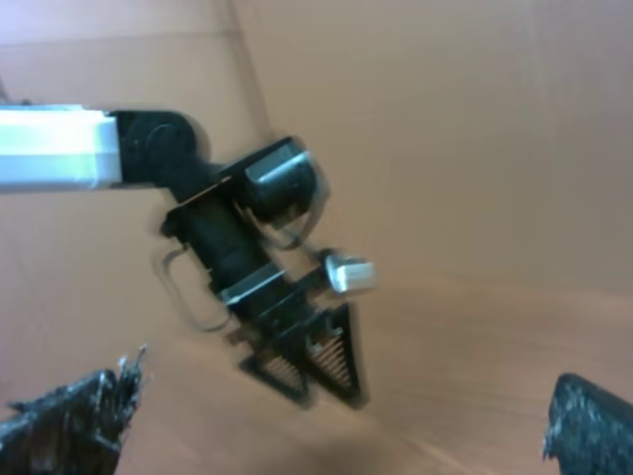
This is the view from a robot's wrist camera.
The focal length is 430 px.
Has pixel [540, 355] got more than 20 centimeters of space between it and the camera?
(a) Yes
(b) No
a
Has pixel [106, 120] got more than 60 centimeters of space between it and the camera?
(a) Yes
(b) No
b
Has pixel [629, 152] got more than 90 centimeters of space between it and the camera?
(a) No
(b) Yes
a
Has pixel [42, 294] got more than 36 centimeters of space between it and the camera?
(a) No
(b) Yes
b
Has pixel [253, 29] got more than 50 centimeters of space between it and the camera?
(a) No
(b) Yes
b
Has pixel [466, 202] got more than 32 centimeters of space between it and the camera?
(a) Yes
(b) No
a
